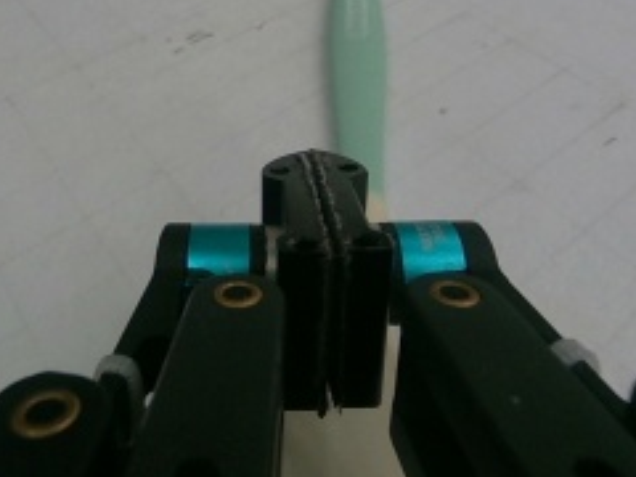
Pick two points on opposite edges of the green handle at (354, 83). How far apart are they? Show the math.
Real size ≈ 1.6 cm
Endpoints: (332, 83), (385, 83)
Size in the image = 385 - 332 = 53 px
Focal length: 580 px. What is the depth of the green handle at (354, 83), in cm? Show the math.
Depth = focal length × real size / size in the image = 580 × 1.6 / 53 = 17.5 cm
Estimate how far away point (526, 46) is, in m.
0.187
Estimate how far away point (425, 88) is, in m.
0.175
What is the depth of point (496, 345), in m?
0.062
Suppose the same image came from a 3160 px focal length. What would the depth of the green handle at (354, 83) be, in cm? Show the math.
Depth = focal length × real size / size in the image = 3160 × 1.6 / 53 = 95.4 cm
